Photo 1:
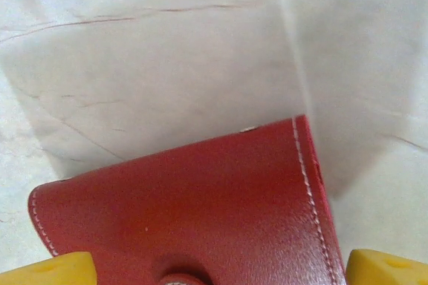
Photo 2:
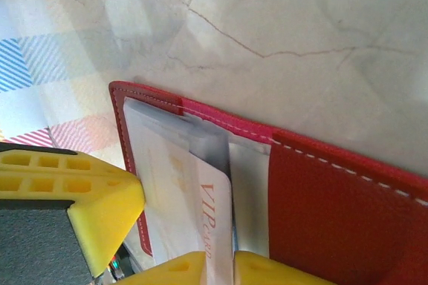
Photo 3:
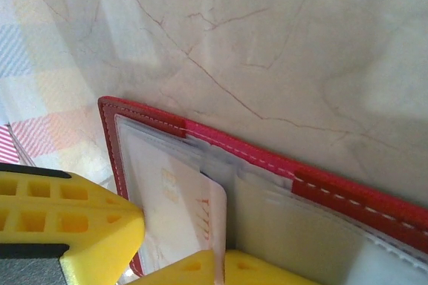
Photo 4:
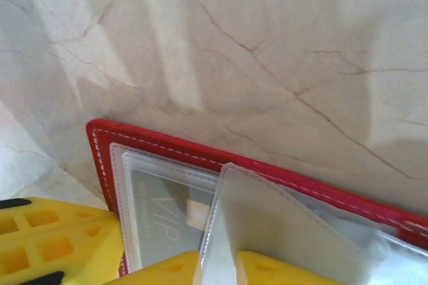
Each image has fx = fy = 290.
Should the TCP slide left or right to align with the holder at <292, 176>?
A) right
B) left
A)
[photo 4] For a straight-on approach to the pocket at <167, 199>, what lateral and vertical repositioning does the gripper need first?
left by 18 millimeters, then up by 14 millimeters
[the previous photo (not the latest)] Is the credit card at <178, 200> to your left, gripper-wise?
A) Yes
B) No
A)
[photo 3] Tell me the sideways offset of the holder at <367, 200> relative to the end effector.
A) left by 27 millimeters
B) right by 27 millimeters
B)
